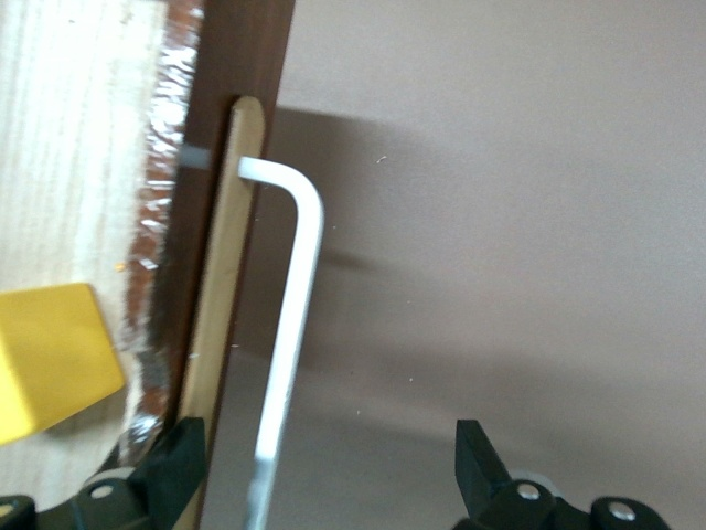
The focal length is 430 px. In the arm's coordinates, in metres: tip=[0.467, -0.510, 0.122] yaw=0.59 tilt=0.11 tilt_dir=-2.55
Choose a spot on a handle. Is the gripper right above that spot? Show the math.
Handle: at (289, 331)
Where the gripper would land: (363, 342)
Offset right in the image ≈ -0.010 m
Offset up in the image ≈ 0.042 m
Image right, in the arm's axes = (cos(yaw), sin(yaw)) = (cos(0.59), sin(0.59)) = (0.831, 0.556)
Image up, in the arm's axes = (-sin(yaw), cos(yaw)) = (-0.556, 0.831)
Move = offset right × image right + offset up × image up = -0.010 × (0.831, 0.556) + 0.042 × (-0.556, 0.831) = (-0.032, 0.029) m
Target = tip + move = (0.467, -0.510) + (-0.032, 0.029) = (0.435, -0.481) m
Length of the move = √((-0.032)² + 0.029²) = 0.043 m
Lined up (within 0.02 m)? 0.043 ≥ 0.02, so no
